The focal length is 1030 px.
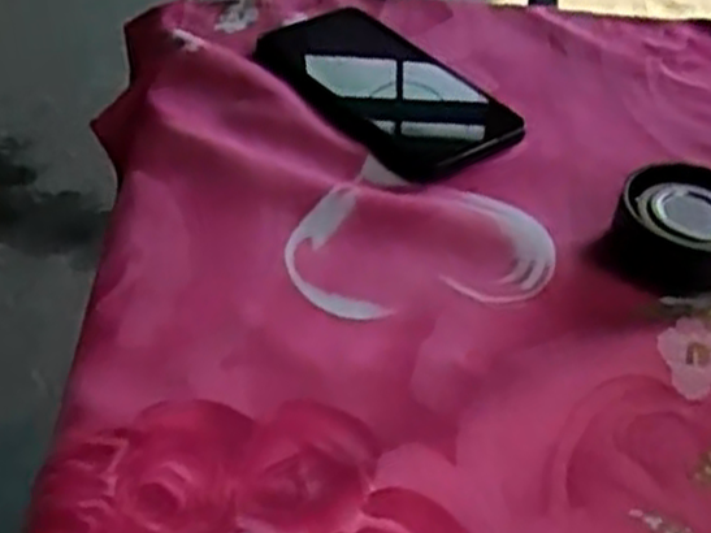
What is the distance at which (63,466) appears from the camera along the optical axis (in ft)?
1.348

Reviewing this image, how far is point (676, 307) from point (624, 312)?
0.024 metres

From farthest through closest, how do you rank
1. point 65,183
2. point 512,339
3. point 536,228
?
point 65,183 > point 536,228 > point 512,339

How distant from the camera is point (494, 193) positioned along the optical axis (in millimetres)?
543

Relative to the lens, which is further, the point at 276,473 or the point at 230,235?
the point at 230,235

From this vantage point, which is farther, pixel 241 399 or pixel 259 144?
pixel 259 144

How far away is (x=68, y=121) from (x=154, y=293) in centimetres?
91.3

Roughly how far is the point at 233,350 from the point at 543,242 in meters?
0.165

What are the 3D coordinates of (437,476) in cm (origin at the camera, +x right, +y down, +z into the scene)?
(3.2, 8.2, 40.3)

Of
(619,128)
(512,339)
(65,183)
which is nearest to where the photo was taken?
(512,339)

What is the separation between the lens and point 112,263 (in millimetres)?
493

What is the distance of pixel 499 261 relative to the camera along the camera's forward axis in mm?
494

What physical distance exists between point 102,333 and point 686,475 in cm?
25.7

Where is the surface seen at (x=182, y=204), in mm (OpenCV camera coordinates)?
(-87, -31, 518)

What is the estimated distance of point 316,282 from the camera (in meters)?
0.482

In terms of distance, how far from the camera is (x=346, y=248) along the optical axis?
0.495m

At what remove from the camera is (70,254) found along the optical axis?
129.5 centimetres

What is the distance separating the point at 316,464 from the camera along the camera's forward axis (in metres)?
0.408

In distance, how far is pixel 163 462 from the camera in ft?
1.339

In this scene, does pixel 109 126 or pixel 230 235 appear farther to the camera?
pixel 109 126

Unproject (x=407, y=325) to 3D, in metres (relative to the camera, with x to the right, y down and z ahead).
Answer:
(0.023, 0.027, 0.467)

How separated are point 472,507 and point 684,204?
19.1 cm

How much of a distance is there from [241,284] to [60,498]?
128mm
